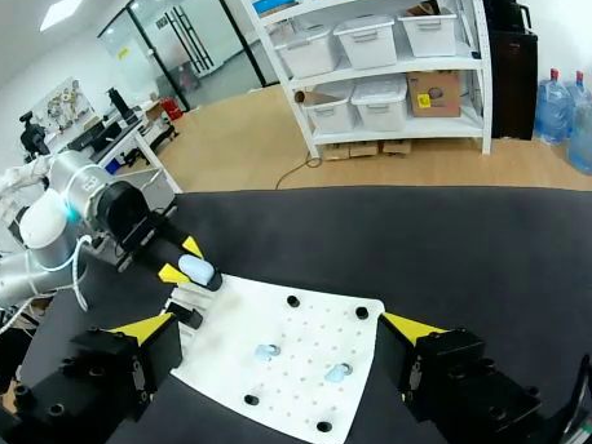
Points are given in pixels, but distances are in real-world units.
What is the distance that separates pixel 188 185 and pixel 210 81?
90.28 inches

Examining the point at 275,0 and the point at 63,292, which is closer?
the point at 63,292

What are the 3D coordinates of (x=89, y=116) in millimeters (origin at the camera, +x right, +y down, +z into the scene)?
(-3232, -1678, 3170)

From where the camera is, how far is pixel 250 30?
2.84 metres

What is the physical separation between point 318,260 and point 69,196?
1.307 feet

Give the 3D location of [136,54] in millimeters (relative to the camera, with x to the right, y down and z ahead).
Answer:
(-2628, -2808, 3347)

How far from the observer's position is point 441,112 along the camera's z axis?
1372 millimetres

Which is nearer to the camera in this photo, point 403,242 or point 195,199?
point 403,242

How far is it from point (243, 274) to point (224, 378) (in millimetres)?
149

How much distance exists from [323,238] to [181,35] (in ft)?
13.73

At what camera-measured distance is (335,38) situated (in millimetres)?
1248

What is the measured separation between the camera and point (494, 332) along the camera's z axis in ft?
0.65

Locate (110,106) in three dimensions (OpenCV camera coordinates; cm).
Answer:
(-313.3, -198.4, 356.1)

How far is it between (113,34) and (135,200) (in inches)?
197.84

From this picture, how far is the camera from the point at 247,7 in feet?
3.70

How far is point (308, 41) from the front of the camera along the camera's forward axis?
1.19 m

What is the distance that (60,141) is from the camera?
271.9 cm

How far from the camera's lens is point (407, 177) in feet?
4.67

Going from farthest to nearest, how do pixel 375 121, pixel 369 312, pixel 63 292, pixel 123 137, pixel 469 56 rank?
pixel 123 137, pixel 375 121, pixel 469 56, pixel 63 292, pixel 369 312

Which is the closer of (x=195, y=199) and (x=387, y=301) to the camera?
(x=387, y=301)

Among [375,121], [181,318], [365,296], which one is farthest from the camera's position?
[375,121]

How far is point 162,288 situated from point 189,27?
158.52 inches

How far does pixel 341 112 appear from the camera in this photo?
1521 mm
